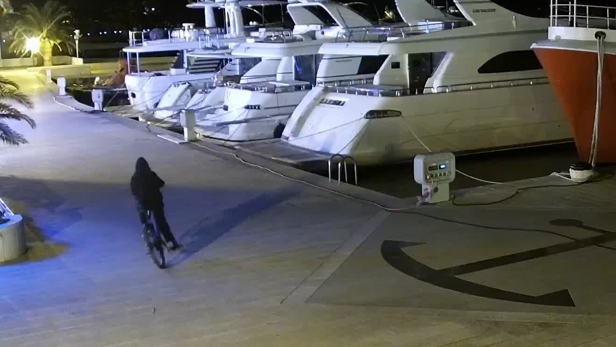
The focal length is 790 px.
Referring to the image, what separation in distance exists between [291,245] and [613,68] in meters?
8.92

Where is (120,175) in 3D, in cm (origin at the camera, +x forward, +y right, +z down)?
(1597, -371, 4)

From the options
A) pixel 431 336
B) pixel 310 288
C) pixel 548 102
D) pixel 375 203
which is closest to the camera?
pixel 431 336

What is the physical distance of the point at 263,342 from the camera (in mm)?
6880

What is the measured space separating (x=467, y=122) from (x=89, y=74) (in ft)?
107

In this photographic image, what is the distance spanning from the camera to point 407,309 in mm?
7541

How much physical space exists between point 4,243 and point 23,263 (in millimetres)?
342

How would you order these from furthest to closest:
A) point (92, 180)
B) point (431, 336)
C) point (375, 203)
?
point (92, 180) > point (375, 203) > point (431, 336)

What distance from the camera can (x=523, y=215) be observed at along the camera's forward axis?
36.2 feet

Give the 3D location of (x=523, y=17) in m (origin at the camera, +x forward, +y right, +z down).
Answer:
(21.24, 5.82, -4.20)

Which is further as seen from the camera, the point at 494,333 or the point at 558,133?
the point at 558,133

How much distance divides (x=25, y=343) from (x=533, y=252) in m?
5.63

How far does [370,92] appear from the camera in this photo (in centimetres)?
1973

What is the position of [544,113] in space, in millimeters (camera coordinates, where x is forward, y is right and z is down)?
(21297, 6419, -1645)

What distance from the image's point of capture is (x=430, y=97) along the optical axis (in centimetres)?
1970

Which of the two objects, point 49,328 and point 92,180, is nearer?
point 49,328

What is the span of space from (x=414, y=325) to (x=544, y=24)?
1623cm

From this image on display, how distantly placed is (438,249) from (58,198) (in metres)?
7.14

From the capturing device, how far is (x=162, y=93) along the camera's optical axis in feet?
102

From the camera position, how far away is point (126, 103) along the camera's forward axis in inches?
1455

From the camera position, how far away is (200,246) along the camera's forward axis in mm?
10302

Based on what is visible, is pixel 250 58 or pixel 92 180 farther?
pixel 250 58

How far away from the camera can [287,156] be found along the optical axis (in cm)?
1922
